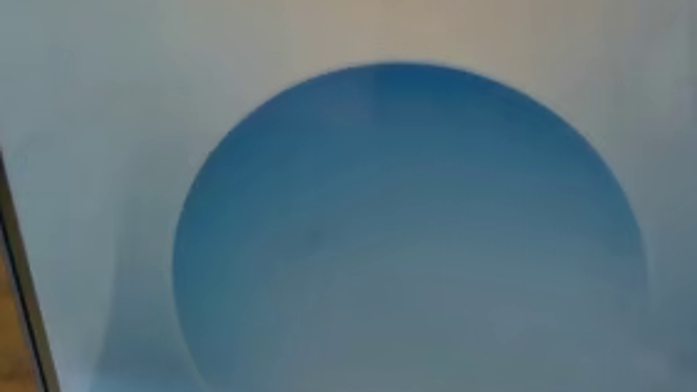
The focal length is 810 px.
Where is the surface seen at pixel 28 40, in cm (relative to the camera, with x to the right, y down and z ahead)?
(-2.9, -1.4, 7.9)

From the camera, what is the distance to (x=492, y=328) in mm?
81

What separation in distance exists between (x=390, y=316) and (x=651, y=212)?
0.03m

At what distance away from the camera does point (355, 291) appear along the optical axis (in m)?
0.08

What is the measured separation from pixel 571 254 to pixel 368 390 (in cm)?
2.6

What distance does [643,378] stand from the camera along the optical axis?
80 millimetres

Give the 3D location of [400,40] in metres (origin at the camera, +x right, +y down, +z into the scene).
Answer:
(0.005, -0.014, 0.074)

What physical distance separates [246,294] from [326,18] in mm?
29

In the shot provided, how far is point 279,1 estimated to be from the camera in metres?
0.07

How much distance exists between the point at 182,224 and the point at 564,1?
4.2 cm

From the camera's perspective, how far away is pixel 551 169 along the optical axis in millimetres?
75

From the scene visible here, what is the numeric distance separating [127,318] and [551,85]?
0.05 m

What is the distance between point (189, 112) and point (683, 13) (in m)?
0.05

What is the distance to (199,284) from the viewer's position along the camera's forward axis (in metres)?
0.08

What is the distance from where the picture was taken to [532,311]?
3.14 inches

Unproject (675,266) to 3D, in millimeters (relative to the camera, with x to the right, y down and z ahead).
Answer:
(32, 7, 76)

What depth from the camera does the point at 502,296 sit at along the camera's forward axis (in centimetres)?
8.0

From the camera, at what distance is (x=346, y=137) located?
77mm
